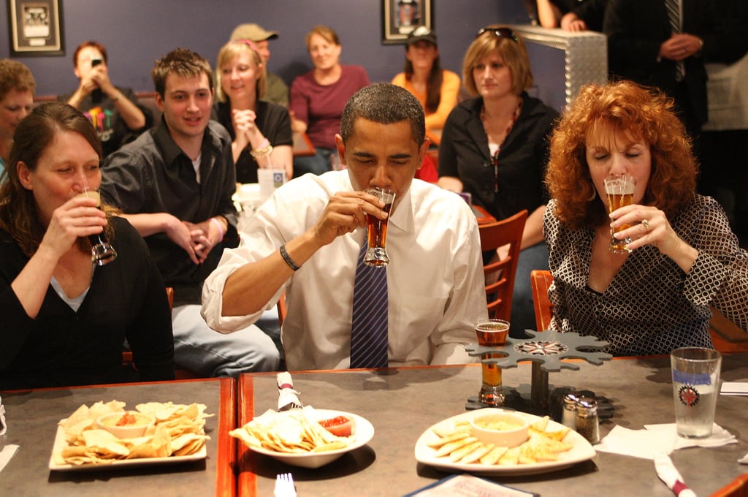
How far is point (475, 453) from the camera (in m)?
1.688
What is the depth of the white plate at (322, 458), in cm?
168.0
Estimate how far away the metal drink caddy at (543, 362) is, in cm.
199.3
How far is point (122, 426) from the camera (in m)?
1.779
